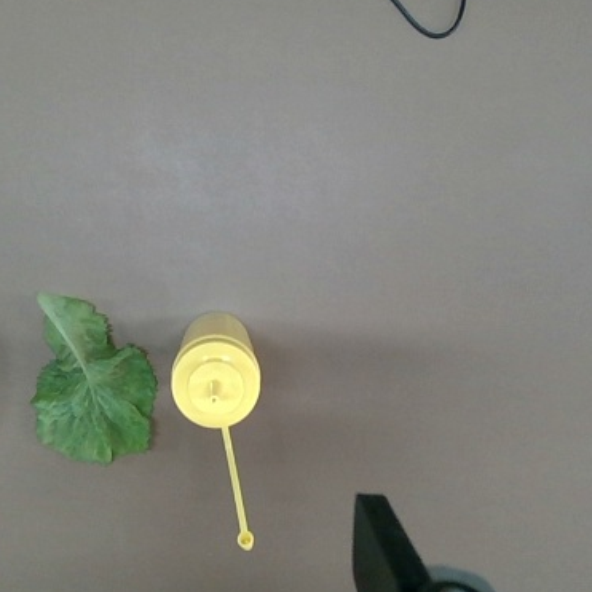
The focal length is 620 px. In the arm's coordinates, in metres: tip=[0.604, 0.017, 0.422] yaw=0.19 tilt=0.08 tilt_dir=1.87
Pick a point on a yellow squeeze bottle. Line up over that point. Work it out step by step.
Yellow squeeze bottle: pixel (217, 377)
Spot straight below the gripper: (203, 360)
Offset right in the image: about 0.009 m
Offset up in the image: about -0.010 m
Image right, in the arm's axes = (cos(yaw), sin(yaw)) = (cos(0.19), sin(0.19)) = (0.982, 0.189)
Image up, in the arm's axes = (-sin(yaw), cos(yaw)) = (-0.189, 0.982)
Move = offset right * image right + offset up * image up = 0.009 * (0.982, 0.189) + (-0.010) * (-0.189, 0.982) = (0.011, -0.008) m
New position = tip + move = (0.604, 0.017) + (0.011, -0.008) = (0.615, 0.009) m
Length of the move = sqrt(0.011^2 + (-0.008)^2) = 0.014 m
Lined up before moving (within 0.02 m)? 0.014 < 0.02, so yes
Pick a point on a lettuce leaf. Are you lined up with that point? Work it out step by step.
Lettuce leaf: pixel (93, 401)
Spot straight below the gripper: (203, 360)
Offset right in the image: about -0.107 m
Offset up in the image: about -0.061 m
Image right, in the arm's axes = (cos(yaw), sin(yaw)) = (cos(0.19), sin(0.19)) = (0.982, 0.189)
Image up, in the arm's axes = (-sin(yaw), cos(yaw)) = (-0.189, 0.982)
Move = offset right * image right + offset up * image up = -0.107 * (0.982, 0.189) + (-0.061) * (-0.189, 0.982) = (-0.094, -0.080) m
New position = tip + move = (0.604, 0.017) + (-0.094, -0.080) = (0.510, -0.063) m
Length of the move = sqrt((-0.094)^2 + (-0.080)^2) = 0.123 m
Lined up (within 0.02 m)? 0.123 >= 0.02, so no
